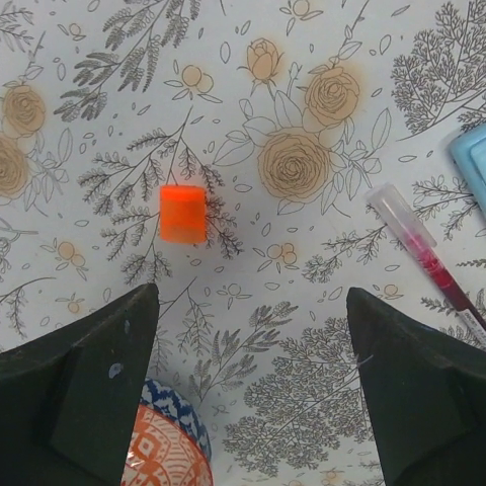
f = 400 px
Is the orange-red cap at <180, 201> less than 40mm away from the gripper tips or not?
Nope.
Is the blue cap at <482, 152> less than 300mm away from the gripper tips or not?
Yep.
